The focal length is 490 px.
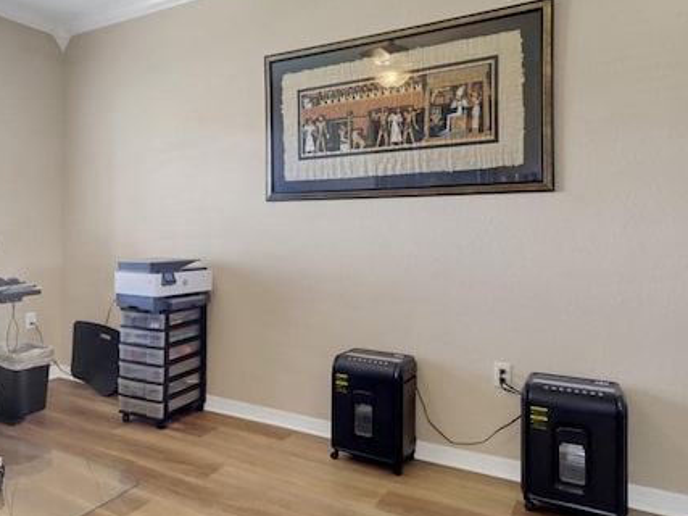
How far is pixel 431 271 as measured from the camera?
2.45 m

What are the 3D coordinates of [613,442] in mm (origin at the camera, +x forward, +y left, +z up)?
(1901, -979, -677)

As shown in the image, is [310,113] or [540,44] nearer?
[540,44]

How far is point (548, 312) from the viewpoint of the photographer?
2.24m

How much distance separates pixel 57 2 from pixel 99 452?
292cm

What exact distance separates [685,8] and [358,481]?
2345mm

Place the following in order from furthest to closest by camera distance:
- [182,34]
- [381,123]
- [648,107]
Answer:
[182,34]
[381,123]
[648,107]

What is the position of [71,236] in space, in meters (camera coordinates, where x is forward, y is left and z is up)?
(3.55, 2.08, 0.17)

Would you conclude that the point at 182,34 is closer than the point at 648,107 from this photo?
No

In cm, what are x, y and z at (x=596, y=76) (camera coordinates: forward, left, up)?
(214, -105, 76)

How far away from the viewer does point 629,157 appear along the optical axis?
2.10 meters

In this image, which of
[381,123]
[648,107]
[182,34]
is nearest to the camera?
[648,107]

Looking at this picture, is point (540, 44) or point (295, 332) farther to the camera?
point (295, 332)

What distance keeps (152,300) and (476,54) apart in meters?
2.07

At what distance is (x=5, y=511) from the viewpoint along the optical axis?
184 centimetres

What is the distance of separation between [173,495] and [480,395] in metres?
1.44

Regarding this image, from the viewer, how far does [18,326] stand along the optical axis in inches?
130

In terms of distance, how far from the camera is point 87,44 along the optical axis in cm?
345

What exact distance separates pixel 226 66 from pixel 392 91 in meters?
1.11

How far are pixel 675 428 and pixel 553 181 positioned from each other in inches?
42.9

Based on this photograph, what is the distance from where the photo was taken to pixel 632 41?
208 cm

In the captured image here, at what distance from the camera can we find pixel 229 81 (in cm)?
292

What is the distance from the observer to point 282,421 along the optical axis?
2808 millimetres
